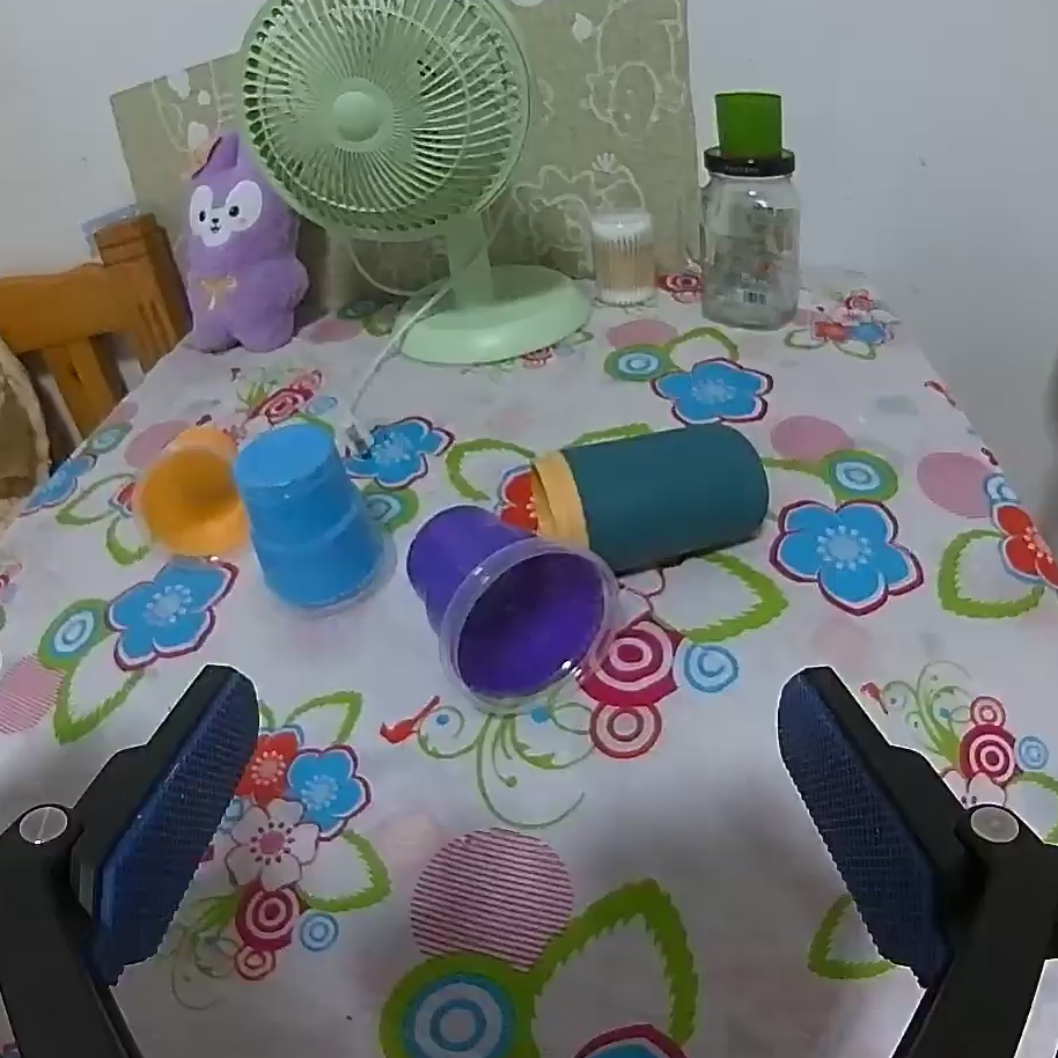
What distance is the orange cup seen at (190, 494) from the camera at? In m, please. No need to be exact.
0.42 meters.

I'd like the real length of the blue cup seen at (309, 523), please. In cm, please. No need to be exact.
10 centimeters.

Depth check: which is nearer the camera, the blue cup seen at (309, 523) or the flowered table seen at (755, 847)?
The flowered table.

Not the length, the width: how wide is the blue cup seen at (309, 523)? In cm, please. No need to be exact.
6 centimeters.

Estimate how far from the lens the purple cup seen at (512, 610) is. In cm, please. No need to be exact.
33 centimeters.

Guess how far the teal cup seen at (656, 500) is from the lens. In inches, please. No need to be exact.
13 inches.

